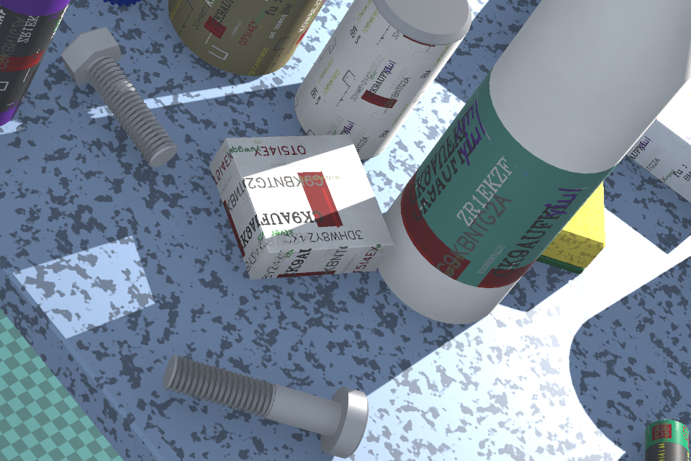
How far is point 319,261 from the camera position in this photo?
3.943 feet

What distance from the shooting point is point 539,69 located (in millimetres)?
1093

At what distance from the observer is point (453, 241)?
118.5cm

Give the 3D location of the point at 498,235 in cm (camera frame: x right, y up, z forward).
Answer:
(8.6, -0.3, 117.0)

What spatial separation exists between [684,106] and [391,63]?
26.5cm

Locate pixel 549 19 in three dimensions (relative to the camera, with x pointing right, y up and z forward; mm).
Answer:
(107, 110, 1084)

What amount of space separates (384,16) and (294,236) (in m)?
0.136

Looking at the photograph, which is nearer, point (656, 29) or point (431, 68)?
point (656, 29)

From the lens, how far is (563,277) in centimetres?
130.0

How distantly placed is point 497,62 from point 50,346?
29.0 cm

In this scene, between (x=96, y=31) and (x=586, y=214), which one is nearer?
(x=96, y=31)

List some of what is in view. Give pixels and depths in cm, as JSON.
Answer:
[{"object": "bolt", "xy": [117, 92], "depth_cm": 120.5}]

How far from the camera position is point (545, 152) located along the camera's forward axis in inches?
43.96

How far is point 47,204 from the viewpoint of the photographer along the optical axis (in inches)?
45.85

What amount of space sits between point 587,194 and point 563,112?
0.078 m

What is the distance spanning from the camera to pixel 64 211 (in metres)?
1.167

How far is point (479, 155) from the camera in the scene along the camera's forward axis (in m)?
1.145
